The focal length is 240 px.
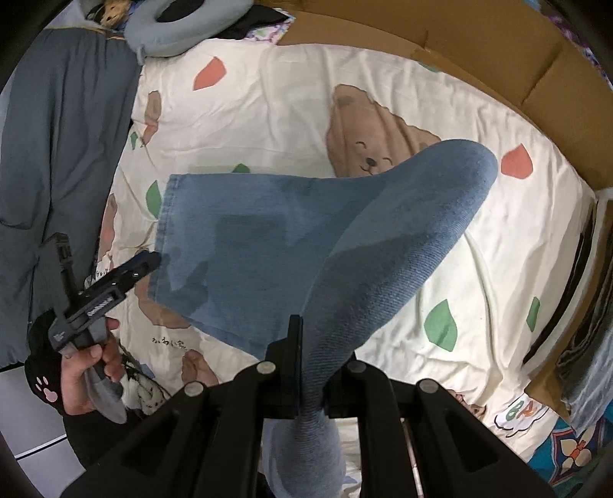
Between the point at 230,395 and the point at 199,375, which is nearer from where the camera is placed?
the point at 230,395

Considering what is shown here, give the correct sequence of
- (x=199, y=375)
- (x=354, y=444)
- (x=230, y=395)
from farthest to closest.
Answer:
(x=199, y=375), (x=354, y=444), (x=230, y=395)

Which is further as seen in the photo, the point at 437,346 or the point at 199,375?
the point at 199,375

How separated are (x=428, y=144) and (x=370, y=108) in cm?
9.9

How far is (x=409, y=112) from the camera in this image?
27.1cm

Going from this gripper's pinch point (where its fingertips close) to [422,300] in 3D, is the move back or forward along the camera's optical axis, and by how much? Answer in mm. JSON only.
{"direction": "forward", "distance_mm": 152}

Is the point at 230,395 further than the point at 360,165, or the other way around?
the point at 360,165

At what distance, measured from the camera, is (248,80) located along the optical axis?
32.3 centimetres

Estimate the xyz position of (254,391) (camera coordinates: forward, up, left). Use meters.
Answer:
(0.064, -0.042, 0.017)

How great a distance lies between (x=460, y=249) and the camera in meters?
0.264

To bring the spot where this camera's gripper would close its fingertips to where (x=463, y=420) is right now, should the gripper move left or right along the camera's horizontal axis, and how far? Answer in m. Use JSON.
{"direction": "right", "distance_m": 0.046}

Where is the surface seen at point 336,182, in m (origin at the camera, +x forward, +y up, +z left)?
(0.297, 0.098, -0.038)

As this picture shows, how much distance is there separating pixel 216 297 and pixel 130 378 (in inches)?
17.36

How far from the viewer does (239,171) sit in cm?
34.4

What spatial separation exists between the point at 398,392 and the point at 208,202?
1.087ft

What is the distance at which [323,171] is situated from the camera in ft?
1.013

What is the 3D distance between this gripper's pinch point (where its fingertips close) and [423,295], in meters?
0.215

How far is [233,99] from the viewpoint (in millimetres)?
332

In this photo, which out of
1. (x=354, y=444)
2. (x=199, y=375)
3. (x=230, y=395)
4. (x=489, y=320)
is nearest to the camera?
(x=230, y=395)

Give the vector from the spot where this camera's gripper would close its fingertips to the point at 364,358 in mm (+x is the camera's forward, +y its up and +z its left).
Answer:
(174, -105, -80)

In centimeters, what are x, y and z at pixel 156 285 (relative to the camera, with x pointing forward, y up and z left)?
(32.6, -4.6, 24.7)

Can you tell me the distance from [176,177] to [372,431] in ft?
1.273

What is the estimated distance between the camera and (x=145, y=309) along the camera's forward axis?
0.422 m

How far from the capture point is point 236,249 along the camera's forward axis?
1.034ft

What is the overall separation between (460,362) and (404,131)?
34.1 centimetres

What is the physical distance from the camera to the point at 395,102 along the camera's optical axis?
10.83 inches

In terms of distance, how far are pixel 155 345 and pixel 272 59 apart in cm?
63.5
